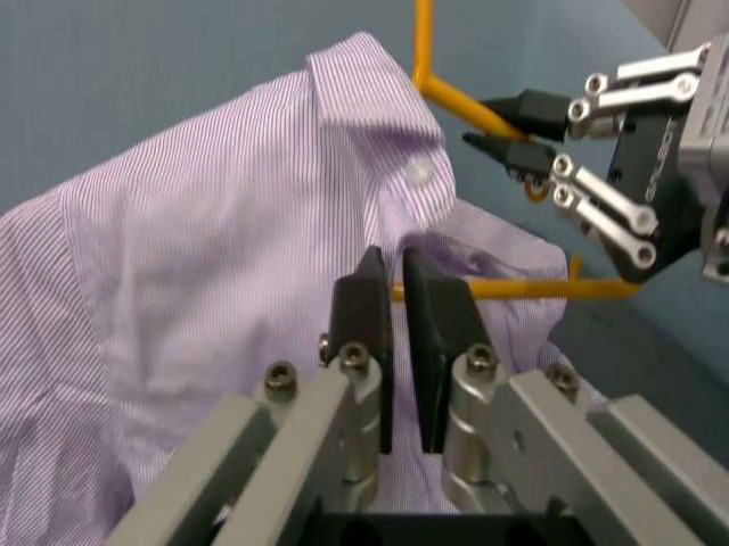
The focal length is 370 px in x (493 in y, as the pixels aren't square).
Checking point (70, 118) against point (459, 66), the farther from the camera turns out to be point (459, 66).
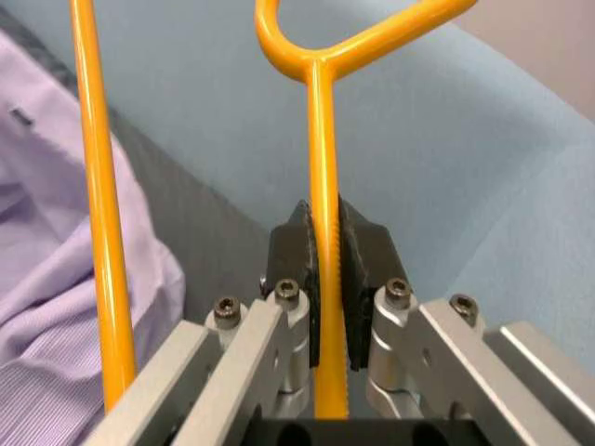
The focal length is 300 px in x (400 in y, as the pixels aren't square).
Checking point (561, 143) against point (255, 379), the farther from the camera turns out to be point (561, 143).
